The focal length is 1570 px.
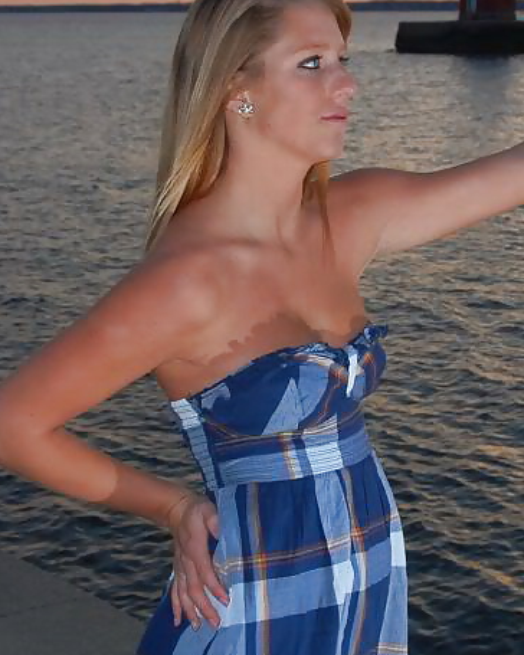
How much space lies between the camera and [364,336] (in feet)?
8.60

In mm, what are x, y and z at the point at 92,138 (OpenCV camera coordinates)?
(-5355, -5989, 49984)

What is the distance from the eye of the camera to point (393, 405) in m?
14.6

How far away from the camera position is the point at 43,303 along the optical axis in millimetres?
20529

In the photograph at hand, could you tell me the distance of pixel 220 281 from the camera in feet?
8.03

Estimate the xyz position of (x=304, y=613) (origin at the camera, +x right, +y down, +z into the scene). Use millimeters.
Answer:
(66, 440, 2418)

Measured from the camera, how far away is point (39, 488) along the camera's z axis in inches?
462

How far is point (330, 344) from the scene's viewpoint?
254 cm

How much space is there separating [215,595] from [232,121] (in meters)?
0.76

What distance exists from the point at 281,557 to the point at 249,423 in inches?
8.3

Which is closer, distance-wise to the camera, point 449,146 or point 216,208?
point 216,208

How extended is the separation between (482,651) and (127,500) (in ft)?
22.5

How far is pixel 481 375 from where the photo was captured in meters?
15.8

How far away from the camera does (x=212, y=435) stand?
97.4 inches

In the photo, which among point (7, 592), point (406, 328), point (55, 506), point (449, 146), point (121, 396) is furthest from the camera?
point (449, 146)

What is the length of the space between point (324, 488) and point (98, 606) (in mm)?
2585

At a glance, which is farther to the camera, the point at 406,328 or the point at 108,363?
the point at 406,328

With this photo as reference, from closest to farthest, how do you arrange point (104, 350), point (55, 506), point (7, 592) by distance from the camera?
point (104, 350), point (7, 592), point (55, 506)

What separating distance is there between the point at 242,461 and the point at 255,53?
65 cm

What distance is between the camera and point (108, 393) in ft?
8.04

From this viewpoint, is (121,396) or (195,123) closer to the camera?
(195,123)

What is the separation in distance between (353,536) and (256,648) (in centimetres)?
23

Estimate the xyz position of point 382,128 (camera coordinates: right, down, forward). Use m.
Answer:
(4.26, -7.05, 55.31)
